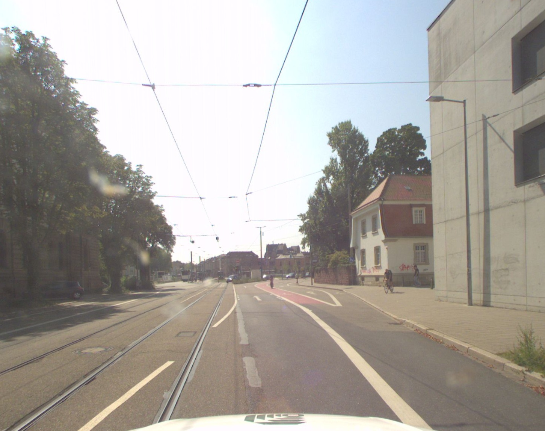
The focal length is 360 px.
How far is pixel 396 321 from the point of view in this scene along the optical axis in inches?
484

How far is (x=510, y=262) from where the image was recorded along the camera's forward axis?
43.7ft

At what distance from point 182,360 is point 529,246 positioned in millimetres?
12299

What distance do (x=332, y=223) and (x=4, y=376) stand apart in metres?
48.4

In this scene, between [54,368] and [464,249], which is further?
[464,249]

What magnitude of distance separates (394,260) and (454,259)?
16.5 m

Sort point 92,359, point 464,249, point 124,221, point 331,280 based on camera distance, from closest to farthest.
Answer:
point 92,359 → point 464,249 → point 124,221 → point 331,280

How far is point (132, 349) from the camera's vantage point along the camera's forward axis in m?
7.00

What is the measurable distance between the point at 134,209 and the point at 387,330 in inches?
1246

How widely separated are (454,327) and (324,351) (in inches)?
183

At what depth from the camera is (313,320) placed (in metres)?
12.0

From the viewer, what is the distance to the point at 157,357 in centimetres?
640

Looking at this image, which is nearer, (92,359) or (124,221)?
(92,359)

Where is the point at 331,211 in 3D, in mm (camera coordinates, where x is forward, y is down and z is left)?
(53582, -291, -8607)

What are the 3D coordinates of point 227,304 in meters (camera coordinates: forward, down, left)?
(17.75, 4.44, 2.26)

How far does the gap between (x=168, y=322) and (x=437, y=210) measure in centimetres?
1395

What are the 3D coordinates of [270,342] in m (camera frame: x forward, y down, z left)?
(7.81, 2.81, 0.03)

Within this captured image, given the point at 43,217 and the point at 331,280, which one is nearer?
the point at 43,217

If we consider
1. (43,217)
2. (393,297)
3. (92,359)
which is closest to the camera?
(92,359)

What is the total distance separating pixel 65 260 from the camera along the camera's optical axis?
38768 mm

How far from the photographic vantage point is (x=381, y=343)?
788 cm

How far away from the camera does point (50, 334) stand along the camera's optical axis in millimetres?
9449

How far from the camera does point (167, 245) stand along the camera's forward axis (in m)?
54.5
